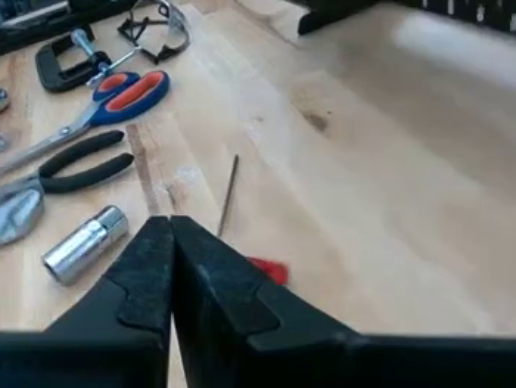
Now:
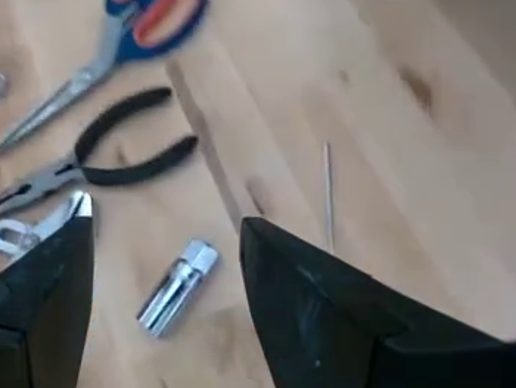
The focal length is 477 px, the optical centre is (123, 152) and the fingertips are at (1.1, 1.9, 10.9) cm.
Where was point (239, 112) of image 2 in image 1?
[173, 147]
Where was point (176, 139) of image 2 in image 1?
[115, 155]
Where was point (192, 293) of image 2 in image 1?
[96, 246]
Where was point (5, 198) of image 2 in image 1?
out of view
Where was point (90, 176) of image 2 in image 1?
[46, 185]
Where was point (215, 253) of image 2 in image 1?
[123, 214]
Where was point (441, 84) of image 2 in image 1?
[334, 118]
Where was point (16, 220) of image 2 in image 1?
out of view
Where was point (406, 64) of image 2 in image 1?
[308, 109]
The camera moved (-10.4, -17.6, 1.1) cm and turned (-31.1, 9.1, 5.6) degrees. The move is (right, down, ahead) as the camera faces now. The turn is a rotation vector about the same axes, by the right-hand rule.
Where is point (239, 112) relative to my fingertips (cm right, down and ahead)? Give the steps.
In image 1: (173, 147)
Lens distortion: small
With the camera's turn undone = (173, 147) rotated by (31.1, -9.1, -5.6) degrees = (82, -144)
Disparity in y = -144 - 112 = -256 px
Pixels from centre = -144 - 152 = -296 px
Depth = (focal length · move down - pixels from centre · move ahead) / disparity = (477 · (-17.6) - (-296) · 1.1) / (-256) = (-8395.2 - (-325.6)) / (-256) = -8069.6 / (-256) = 31.5 cm
Right of the camera = (x - centre x) · depth / focal length = (239 - 123) · 31.5 / 477 = 7.7 cm
Down from the camera = (y - centre y) · depth / focal length = (112 - 152) · 31.5 / 477 = -2.6 cm
Offset = (right, down, depth) - fingertips = (7.7, -2.6, 31.5) - (1.1, 1.9, 10.9) = (6.6, -4.5, 20.6) cm
Would the fingertips close on that exact spot? no
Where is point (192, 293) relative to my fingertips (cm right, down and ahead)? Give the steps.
In image 1: (96, 246)
Lens distortion: small
With the camera's turn undone = (96, 246) rotated by (31.1, -9.1, -5.6) degrees = (10, -16)
Disparity in y = -16 - 293 = -309 px
Pixels from centre = -16 - 152 = -168 px
Depth = (focal length · move down - pixels from centre · move ahead) / disparity = (477 · (-17.6) - (-168) · 1.1) / (-309) = (-8395.2 - (-184.8)) / (-309) = -8210.4 / (-309) = 26.6 cm
Right of the camera = (x - centre x) · depth / focal length = (192 - 123) · 26.6 / 477 = 3.8 cm
Down from the camera = (y - centre y) · depth / focal length = (293 - 152) · 26.6 / 477 = 7.9 cm
Offset = (right, down, depth) - fingertips = (3.8, 7.9, 26.6) - (1.1, 1.9, 10.9) = (2.7, 6.0, 15.7) cm
Would the fingertips close on that exact spot? no
